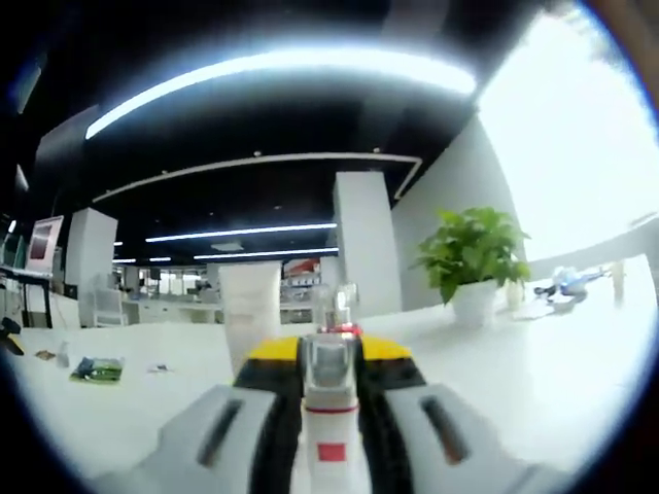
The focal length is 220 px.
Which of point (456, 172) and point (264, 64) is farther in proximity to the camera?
point (456, 172)

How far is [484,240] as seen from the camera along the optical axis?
1.455 feet

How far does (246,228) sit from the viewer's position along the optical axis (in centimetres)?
489.7

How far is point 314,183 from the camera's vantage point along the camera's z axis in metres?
3.449

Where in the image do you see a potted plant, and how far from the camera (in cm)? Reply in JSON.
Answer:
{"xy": [469, 262], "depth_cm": 41.0}

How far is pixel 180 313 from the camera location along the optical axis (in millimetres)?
2297

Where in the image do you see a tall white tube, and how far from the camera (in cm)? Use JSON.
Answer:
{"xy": [250, 314], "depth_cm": 16.4}

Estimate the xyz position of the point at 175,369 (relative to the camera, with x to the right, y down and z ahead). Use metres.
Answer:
(-0.314, 0.260, 0.303)

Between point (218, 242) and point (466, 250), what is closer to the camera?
point (466, 250)

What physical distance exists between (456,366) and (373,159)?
303.3 cm

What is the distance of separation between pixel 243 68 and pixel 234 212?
126.71 inches

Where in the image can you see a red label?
[332, 452]

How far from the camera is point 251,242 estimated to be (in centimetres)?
534.5

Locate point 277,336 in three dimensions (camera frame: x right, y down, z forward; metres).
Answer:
(-0.042, 0.077, 0.165)

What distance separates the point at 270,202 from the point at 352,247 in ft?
6.493

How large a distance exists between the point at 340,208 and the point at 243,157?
1.532 meters

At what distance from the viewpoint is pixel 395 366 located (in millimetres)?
77

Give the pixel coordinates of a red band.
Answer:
(344,329)

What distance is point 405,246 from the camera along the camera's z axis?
3949 millimetres

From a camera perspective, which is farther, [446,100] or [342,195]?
[342,195]

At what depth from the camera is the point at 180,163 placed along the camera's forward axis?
2.450m
